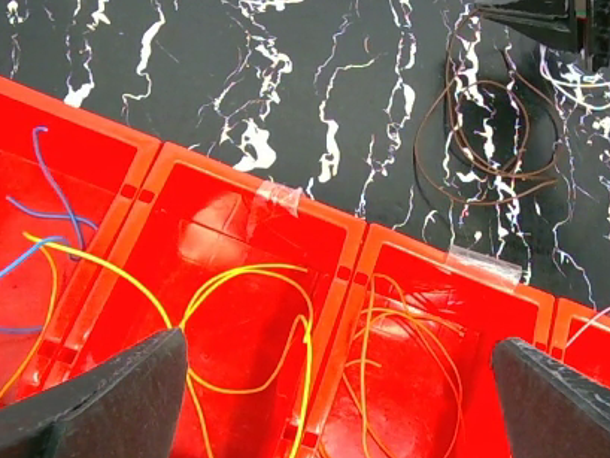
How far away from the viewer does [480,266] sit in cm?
32.3

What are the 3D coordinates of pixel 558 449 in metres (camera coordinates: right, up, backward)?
(0.047, -0.041, -0.101)

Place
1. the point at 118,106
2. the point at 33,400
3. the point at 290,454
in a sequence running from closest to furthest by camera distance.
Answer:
the point at 33,400 < the point at 290,454 < the point at 118,106

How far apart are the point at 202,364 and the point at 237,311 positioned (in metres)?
0.04

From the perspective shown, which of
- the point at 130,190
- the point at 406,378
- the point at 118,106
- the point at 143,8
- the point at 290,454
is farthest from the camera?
the point at 143,8

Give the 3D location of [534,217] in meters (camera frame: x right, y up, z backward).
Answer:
(0.179, 0.009, -0.443)

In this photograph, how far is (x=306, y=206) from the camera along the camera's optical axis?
32.5cm

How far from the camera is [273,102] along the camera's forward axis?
44.1 cm

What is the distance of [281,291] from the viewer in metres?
0.38

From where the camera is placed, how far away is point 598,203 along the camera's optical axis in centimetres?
45.8

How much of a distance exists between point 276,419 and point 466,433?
120 mm

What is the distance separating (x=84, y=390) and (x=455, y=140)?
40.1 centimetres

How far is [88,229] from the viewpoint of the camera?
37.9 cm

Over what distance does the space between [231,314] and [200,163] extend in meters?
0.10

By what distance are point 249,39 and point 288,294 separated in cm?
20.4

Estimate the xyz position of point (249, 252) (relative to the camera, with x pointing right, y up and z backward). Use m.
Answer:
(-0.036, -0.016, -0.387)

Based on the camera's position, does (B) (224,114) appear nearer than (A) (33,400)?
No

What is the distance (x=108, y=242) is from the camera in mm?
299

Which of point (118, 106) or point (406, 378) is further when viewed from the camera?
point (118, 106)

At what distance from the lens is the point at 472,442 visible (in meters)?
0.33

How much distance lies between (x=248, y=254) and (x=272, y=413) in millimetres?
104

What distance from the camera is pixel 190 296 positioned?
372 mm

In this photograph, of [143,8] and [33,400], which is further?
[143,8]
